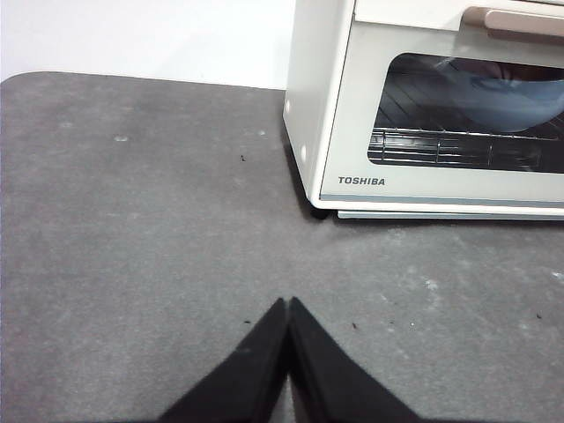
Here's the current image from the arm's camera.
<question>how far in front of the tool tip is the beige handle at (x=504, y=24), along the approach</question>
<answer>~172 mm</answer>
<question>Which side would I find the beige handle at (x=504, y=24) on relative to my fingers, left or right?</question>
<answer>Right</answer>
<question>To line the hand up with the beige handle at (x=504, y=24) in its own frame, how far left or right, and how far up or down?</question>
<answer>Right 134 mm, up 93 mm</answer>
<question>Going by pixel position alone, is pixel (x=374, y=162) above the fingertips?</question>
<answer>Yes</answer>
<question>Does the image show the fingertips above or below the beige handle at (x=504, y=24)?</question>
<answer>Below</answer>
